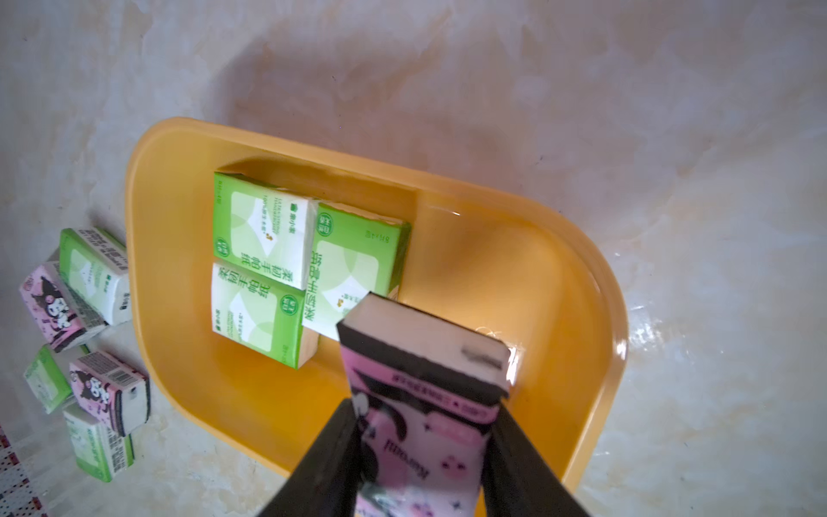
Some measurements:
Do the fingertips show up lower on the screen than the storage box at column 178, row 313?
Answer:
yes
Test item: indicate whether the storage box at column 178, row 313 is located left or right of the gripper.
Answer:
left
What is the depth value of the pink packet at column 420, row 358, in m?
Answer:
0.072 m
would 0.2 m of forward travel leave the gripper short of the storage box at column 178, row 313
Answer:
no
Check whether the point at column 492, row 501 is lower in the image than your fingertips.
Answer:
yes
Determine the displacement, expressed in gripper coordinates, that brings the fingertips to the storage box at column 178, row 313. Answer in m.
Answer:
left 0.154 m, then down 0.027 m, then forward 0.089 m
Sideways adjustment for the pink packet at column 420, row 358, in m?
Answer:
right 0.001 m
